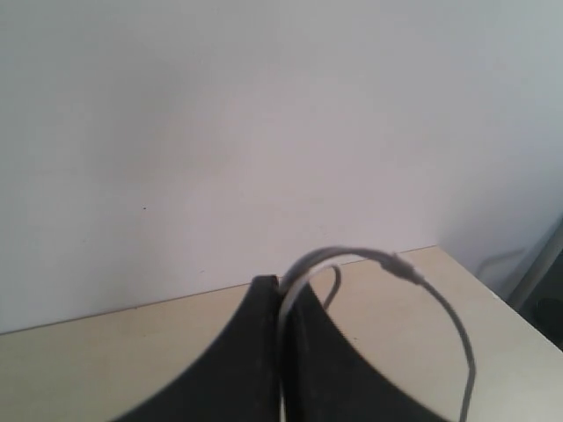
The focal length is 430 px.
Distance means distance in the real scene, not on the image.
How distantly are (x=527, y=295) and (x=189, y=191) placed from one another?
1.21 metres

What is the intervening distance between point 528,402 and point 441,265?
29.0 centimetres

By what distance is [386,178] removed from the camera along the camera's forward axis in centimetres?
70.7

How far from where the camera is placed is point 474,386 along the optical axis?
62.4 centimetres

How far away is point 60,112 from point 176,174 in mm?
141

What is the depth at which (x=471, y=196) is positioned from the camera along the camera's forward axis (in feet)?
2.88

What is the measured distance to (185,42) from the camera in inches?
16.74

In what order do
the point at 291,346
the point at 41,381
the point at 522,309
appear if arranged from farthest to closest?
1. the point at 522,309
2. the point at 41,381
3. the point at 291,346

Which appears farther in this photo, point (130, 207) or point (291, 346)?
point (130, 207)

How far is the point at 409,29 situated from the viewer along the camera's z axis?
551 millimetres

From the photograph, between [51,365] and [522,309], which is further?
[522,309]

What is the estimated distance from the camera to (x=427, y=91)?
2.076ft

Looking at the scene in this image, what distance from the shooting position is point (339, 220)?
0.71 m

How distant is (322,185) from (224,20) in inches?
11.40

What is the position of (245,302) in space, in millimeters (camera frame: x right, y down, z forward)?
(-8, 25, 98)

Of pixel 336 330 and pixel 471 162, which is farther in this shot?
pixel 471 162

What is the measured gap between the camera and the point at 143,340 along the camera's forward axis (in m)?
0.55

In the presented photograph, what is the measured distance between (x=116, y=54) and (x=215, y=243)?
0.29 metres

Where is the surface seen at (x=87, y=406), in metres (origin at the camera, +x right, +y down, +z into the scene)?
(-0.205, 0.230, 0.468)

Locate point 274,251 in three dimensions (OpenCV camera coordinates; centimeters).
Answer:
(-0.9, 9.3, 67.3)

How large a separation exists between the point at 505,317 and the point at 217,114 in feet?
2.08

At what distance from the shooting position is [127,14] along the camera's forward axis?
0.39 metres

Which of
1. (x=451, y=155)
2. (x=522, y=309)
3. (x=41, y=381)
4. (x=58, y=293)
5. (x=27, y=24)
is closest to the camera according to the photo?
(x=27, y=24)
